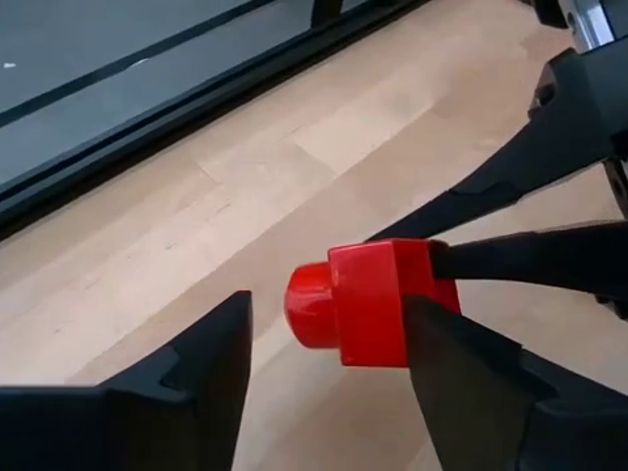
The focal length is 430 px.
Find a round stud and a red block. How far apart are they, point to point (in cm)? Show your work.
Round stud: at (306, 304), depth ≈ 12.2 cm
Red block: at (385, 298), depth ≈ 11.1 cm
Difference in the image plane ≈ 2.0 cm
Depth difference = 12.2 - 11.1 = 1.1 cm
Distance = sqrt(difference in the image plane^2 + depth difference^2) = sqrt(2.0^2 + 1.1^2) = 2.3 cm
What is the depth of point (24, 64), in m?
1.772
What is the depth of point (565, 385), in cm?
6.1
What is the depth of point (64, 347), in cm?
21.9
